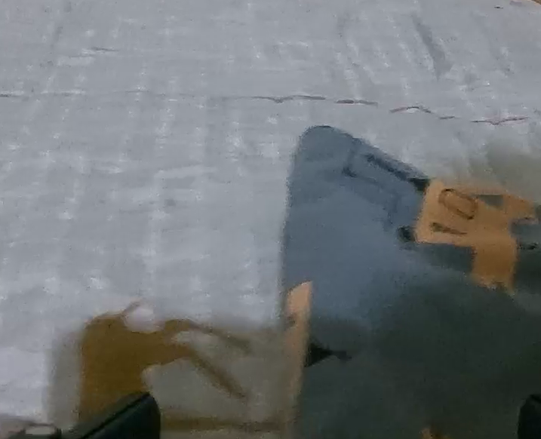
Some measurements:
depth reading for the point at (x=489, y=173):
297 millimeters
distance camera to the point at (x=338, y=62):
364 millimeters
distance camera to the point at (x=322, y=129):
243 millimeters
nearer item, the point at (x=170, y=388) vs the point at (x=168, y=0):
The point at (x=170, y=388)
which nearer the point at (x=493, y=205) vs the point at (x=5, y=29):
The point at (x=493, y=205)
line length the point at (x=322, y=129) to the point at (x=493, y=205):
87 millimeters
